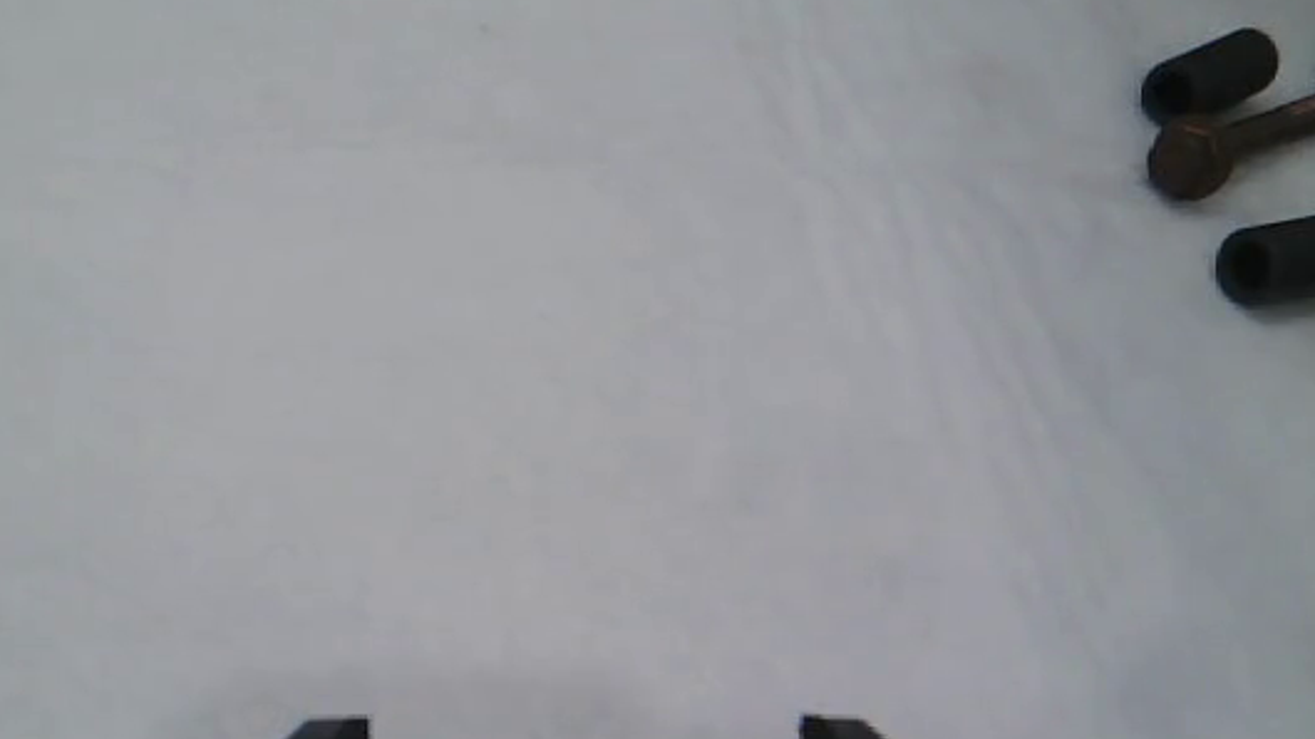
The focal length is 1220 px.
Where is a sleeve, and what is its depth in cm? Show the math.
Location: (1209, 70)
Edge pixels: (1141, 108), (1276, 51)
Apparent size = √((1276 − 1141)² + (108 − 51)²) = 147 px
Physical size ≈ 3.8 cm
Depth = focal length × physical size / apparent size = 1220 × 3.8 / 147 = 31.5 cm
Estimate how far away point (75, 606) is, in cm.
20.3
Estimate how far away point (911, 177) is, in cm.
30.0
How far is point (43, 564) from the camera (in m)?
0.206
